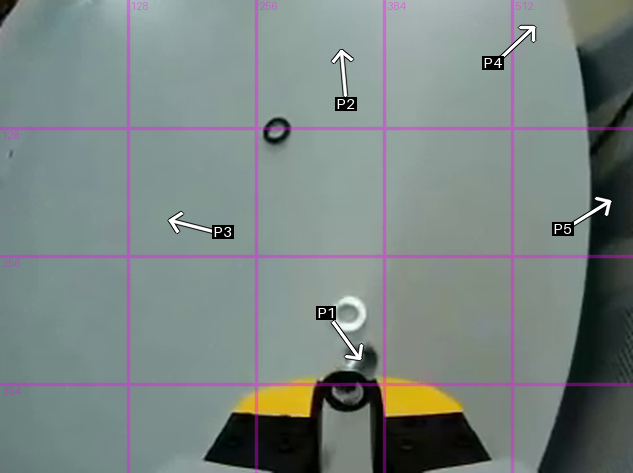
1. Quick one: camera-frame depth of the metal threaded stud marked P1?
~7.3 inches
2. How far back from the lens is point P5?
~6.8 inches
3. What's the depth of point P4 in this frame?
~7.7 inches
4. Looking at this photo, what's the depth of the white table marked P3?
~9.0 inches
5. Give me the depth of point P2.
~8.8 inches
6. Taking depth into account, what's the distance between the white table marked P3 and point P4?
~12.3 inches
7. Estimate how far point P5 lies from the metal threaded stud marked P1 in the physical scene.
~7.7 inches
